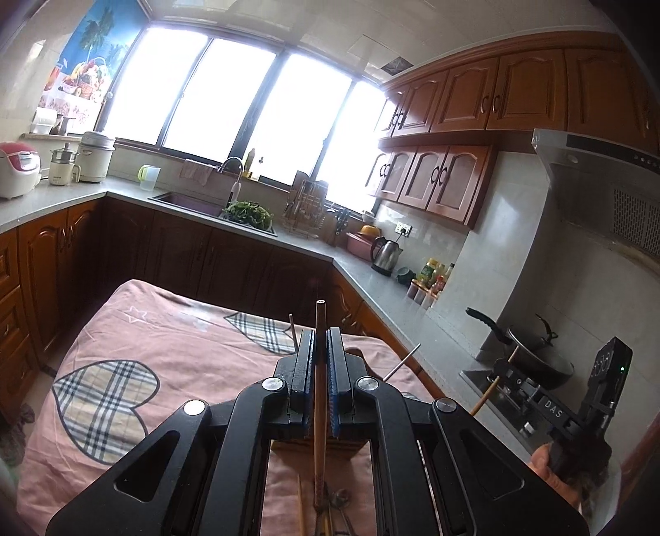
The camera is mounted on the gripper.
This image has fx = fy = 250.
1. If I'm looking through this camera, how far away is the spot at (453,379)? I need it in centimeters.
61.3 cm
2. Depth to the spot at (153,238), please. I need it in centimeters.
118.2 cm
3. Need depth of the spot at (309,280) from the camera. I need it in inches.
59.7 in
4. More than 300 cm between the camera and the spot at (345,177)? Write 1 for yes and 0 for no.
0
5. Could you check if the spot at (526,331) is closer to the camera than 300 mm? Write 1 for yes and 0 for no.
0
